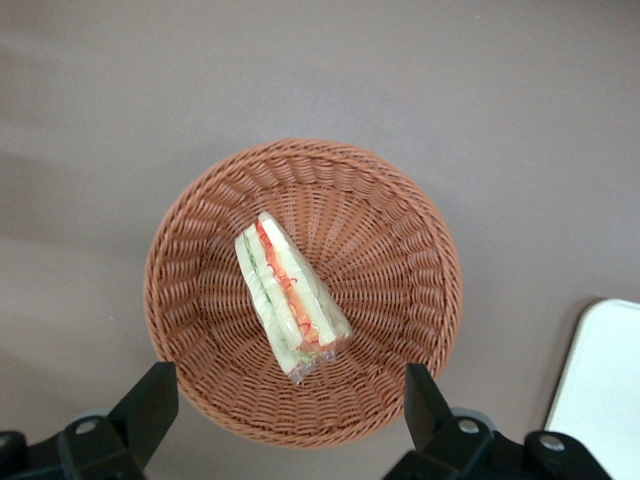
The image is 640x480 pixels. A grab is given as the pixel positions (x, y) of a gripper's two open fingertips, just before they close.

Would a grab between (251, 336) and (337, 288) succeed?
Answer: Yes

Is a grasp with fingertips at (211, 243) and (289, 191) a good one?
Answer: No

